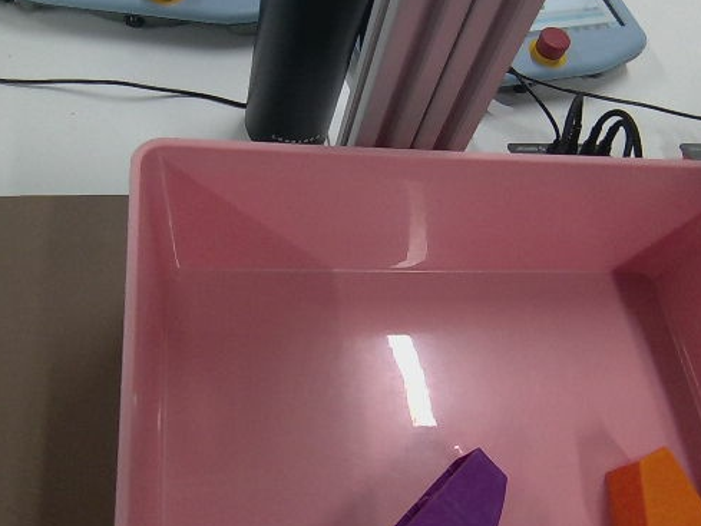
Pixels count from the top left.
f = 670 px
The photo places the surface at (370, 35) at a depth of thirty centimetres.
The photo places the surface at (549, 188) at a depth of thirty-four centimetres.
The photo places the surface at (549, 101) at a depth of sixty-five centimetres.
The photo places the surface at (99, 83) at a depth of fifty-six centimetres.
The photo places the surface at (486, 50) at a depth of twenty-nine centimetres.
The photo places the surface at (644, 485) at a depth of thirty-three centimetres.
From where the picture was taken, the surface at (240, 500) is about thirty-one centimetres away.
